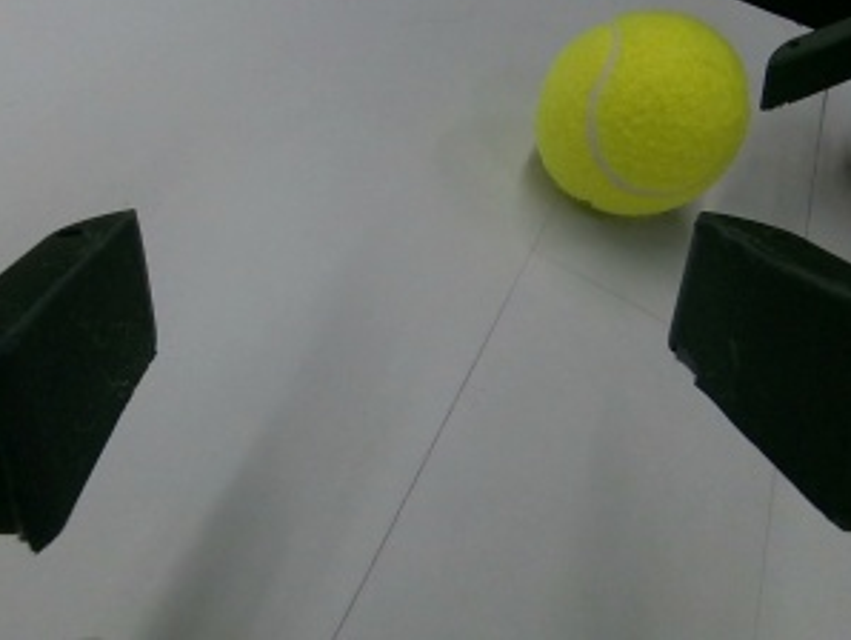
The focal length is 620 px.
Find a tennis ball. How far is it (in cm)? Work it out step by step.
Pixel: (641, 127)
Edges: (538, 114), (749, 114)
Size in the image = 749 - 538 = 211 px
Physical size ≈ 6.2 cm
Depth = focal length · physical size / size in the image = 620 · 6.2 / 211 = 18.2 cm
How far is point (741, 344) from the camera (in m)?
0.082
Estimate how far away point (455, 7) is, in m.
0.291
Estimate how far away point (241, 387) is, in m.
0.165
